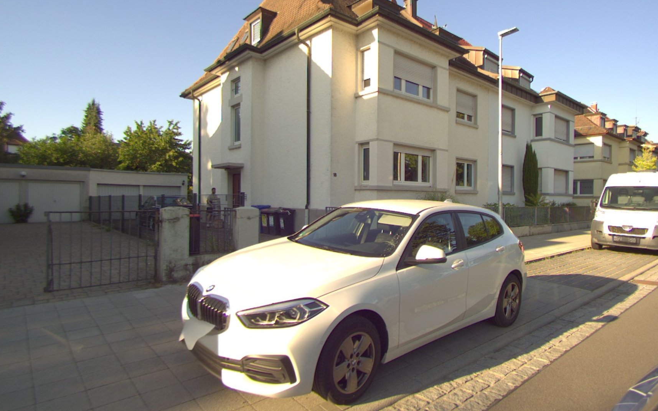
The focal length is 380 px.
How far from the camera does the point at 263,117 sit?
15.4 m

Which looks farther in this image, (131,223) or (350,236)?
(131,223)

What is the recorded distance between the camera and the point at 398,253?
5537 millimetres

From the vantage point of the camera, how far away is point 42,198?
20.0m

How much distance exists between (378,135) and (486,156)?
888cm

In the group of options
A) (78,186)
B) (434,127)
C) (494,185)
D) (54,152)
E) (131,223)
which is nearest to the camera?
(131,223)

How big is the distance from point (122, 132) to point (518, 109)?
30728mm

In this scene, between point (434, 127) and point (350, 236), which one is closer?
point (350, 236)

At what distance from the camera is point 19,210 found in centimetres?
1928

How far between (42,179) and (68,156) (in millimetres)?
9568

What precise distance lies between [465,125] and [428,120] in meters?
4.36

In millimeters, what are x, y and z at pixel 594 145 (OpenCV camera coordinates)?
(22562, -4893, 31920)

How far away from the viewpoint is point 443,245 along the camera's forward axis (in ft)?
13.6

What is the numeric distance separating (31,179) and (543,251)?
75.8 feet

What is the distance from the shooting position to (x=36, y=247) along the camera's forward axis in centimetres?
1020

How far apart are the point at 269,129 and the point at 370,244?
11.3 m

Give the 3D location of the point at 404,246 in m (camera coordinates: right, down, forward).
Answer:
(1.10, 0.57, 5.49)

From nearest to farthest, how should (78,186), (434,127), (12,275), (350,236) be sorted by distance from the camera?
(350,236) < (12,275) < (434,127) < (78,186)

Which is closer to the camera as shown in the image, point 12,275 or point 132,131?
point 12,275

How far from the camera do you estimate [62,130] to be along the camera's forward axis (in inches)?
1659

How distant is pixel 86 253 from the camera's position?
9373 mm

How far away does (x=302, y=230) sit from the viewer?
4.41 m

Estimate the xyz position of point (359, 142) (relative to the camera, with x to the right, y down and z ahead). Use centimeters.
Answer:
(105, -208, 1295)
